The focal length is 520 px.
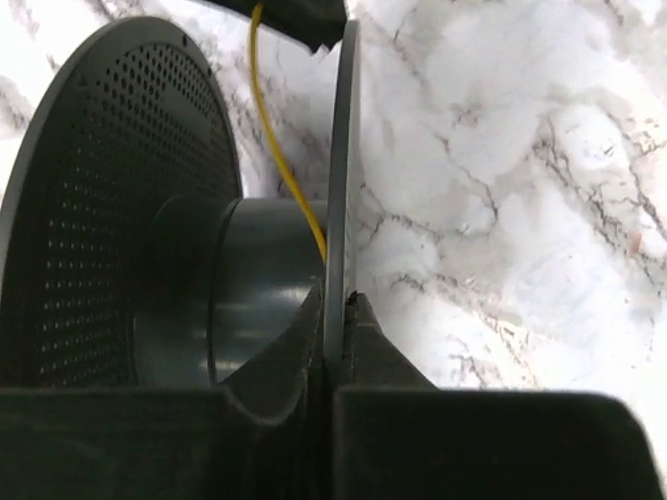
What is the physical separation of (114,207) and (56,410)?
0.384 feet

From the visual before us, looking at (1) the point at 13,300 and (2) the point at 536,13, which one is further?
(2) the point at 536,13

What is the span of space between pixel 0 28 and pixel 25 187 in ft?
0.958

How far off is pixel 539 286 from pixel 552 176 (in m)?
0.058

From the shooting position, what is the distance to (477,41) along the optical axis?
0.821 feet

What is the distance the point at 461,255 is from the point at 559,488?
0.251 meters

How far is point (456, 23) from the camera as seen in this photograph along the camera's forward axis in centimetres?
25.1

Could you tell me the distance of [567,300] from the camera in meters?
0.264

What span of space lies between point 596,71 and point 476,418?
25.5 cm

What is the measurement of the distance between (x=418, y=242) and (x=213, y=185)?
0.380 feet

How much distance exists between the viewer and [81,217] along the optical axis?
0.127 metres

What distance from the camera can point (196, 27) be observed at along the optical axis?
0.290 m

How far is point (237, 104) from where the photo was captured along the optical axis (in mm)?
293

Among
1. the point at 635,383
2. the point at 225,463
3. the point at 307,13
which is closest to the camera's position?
the point at 225,463

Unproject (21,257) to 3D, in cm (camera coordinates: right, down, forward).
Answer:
(-6.2, 0.2, 10.6)

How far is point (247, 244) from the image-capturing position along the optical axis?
161 mm

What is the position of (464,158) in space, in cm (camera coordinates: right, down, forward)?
(6.8, -4.7, 26.4)

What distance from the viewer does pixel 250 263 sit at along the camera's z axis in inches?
6.22

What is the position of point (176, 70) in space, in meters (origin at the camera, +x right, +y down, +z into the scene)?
(-0.054, -0.062, 0.180)

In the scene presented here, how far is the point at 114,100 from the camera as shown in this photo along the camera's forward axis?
141 millimetres

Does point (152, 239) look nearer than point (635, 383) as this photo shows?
Yes

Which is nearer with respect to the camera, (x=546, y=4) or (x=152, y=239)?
(x=152, y=239)

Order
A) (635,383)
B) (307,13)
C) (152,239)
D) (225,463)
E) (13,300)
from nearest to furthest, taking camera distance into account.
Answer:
1. (225,463)
2. (13,300)
3. (307,13)
4. (152,239)
5. (635,383)
